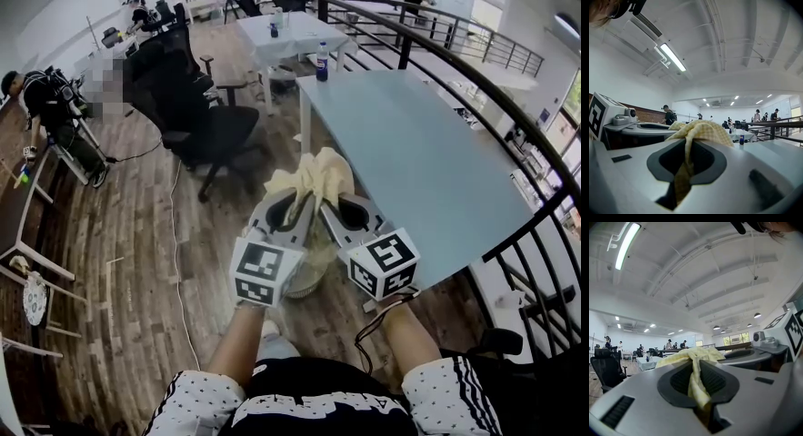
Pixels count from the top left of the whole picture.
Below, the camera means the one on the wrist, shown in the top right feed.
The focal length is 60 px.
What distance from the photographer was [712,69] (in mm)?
2743

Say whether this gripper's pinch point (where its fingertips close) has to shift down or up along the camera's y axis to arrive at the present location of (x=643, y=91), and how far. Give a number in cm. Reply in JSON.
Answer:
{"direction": "up", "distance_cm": 68.0}

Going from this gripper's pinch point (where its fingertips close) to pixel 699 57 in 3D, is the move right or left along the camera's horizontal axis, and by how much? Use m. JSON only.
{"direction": "right", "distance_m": 0.182}

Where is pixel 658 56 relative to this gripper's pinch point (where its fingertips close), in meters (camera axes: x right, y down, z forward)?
(-1.312, -1.893, 1.559)

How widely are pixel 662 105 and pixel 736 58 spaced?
13.205 feet

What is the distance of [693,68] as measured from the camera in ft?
8.63

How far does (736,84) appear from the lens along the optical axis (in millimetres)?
2488

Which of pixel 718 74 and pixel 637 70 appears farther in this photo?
pixel 718 74

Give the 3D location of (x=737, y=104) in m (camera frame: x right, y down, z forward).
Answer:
(3.647, -0.233, 5.036)

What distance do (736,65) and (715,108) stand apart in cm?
371.8

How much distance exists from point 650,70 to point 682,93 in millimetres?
1915

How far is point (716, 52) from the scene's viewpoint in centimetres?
175.0

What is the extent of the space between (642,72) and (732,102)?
6217 millimetres

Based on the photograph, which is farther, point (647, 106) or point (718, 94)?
point (718, 94)

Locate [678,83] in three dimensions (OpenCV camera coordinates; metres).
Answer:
(-1.043, -1.420, 3.497)

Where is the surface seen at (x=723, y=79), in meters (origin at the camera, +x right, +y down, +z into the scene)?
(1.318, -1.271, 2.710)

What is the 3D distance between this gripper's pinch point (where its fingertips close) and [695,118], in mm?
5725

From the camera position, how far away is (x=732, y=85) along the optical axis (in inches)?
100.12

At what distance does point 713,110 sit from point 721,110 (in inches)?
28.75

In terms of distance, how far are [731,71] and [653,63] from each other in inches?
136.28

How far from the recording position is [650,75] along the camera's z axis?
7.191 feet

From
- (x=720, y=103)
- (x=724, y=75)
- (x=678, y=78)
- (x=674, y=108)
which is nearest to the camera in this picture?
(x=724, y=75)

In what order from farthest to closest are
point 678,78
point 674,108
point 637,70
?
point 674,108 > point 678,78 > point 637,70

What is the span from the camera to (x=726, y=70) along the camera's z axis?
264.5 cm

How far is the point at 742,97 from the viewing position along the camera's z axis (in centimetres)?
491.0

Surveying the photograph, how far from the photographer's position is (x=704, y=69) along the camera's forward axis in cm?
276.3
